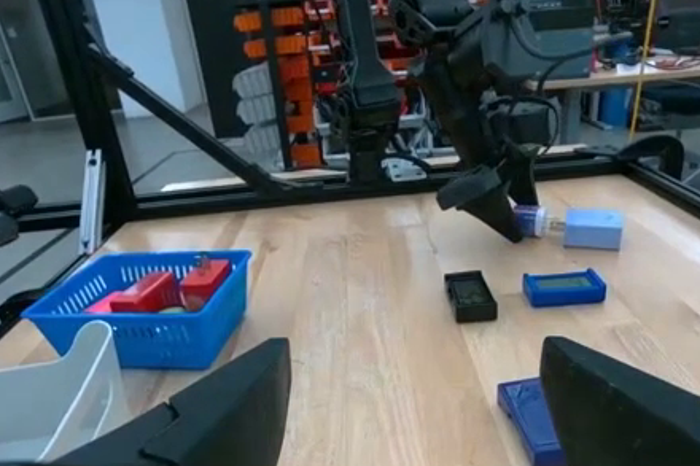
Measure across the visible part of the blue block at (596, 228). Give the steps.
Real size ≈ 5.2 cm
Edges: (566, 227), (621, 230)
Size in the image = sqrt((621 - 566)^2 + (230 - 227)^2) = 55 px
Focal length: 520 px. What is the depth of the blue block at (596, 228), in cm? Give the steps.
Distance from the camera = focal length * real size / size in the image = 520 * 5.2 / 55 = 49.2 cm
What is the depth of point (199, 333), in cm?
37.4
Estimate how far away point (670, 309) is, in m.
0.41
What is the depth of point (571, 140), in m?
2.51
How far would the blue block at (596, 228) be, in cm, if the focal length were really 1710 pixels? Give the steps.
Distance from the camera = focal length * real size / size in the image = 1710 * 5.2 / 55 = 161.7 cm
